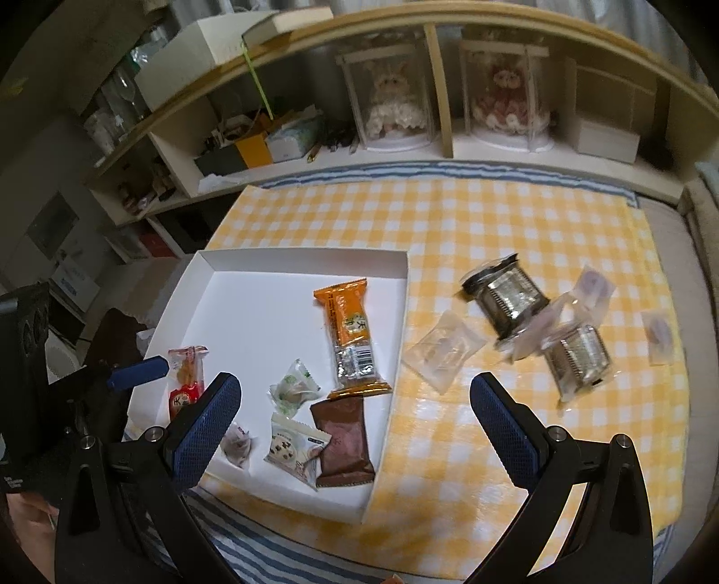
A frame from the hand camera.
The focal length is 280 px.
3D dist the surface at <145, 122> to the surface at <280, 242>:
55.5 cm.
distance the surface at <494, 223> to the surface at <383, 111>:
30.8 cm.
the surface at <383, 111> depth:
44.3 cm.
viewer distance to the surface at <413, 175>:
41.6 cm.
